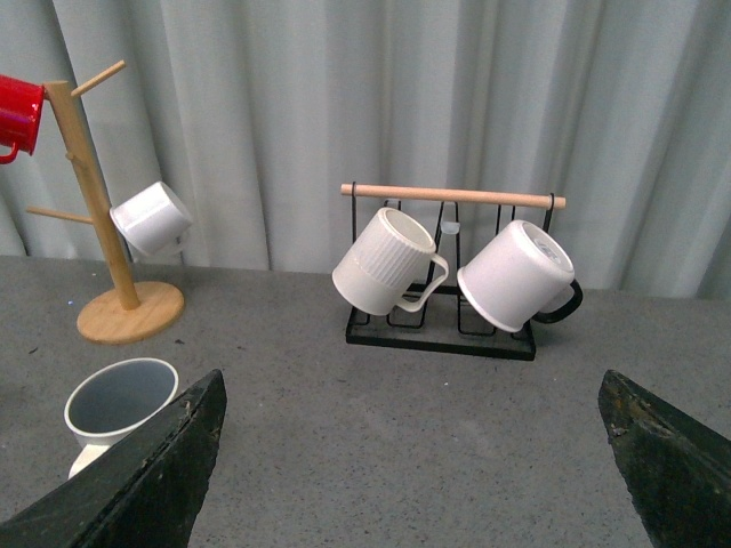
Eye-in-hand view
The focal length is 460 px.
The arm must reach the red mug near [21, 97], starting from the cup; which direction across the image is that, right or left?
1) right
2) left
2
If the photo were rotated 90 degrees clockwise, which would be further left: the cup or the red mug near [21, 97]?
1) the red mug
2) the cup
2
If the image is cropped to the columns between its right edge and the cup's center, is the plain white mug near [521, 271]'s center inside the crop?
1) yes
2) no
1
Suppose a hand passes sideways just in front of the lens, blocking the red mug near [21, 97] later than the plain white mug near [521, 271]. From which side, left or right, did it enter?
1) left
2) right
2
